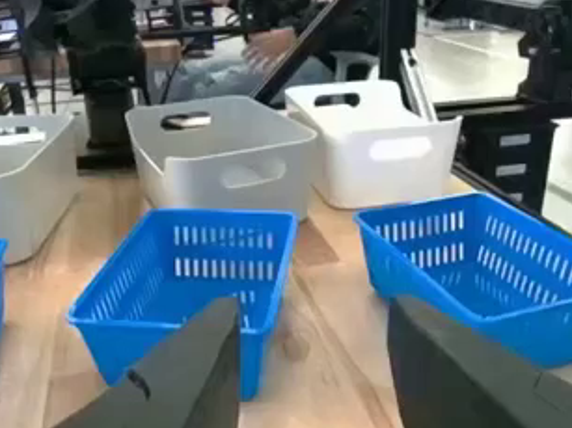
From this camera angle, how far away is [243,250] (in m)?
0.45

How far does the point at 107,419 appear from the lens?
6.2 centimetres

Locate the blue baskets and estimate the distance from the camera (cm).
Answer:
(189, 283), 45.8 cm

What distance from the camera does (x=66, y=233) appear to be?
55.3cm

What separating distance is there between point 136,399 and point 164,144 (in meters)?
0.64

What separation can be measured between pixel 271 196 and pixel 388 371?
0.21 meters

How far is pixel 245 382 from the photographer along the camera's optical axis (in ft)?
1.09

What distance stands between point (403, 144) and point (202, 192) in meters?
0.20

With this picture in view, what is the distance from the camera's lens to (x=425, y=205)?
1.506 feet

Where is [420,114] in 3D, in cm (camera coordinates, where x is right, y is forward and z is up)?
(16.6, 75.9, 12.4)

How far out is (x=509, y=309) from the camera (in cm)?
42.4

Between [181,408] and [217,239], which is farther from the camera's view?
[217,239]

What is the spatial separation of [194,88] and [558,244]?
465 mm

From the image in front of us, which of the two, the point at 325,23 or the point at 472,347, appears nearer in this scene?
the point at 472,347

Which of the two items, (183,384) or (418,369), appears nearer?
(183,384)

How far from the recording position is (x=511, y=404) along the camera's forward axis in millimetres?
67

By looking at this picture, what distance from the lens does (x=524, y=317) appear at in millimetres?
326

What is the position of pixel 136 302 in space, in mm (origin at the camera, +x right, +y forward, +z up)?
(-102, 406, -60)
